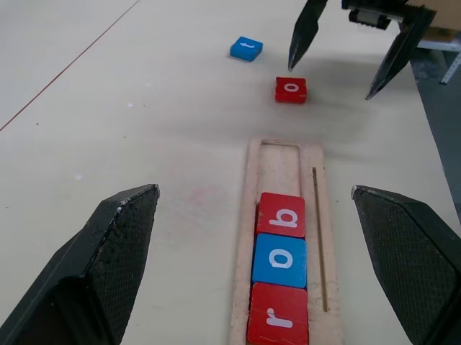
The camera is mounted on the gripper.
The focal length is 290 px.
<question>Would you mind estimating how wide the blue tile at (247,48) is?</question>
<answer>Maybe 3.2 centimetres.</answer>
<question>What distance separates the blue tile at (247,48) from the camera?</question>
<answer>The camera is 31.8 centimetres from the blue tile at (247,48).</answer>
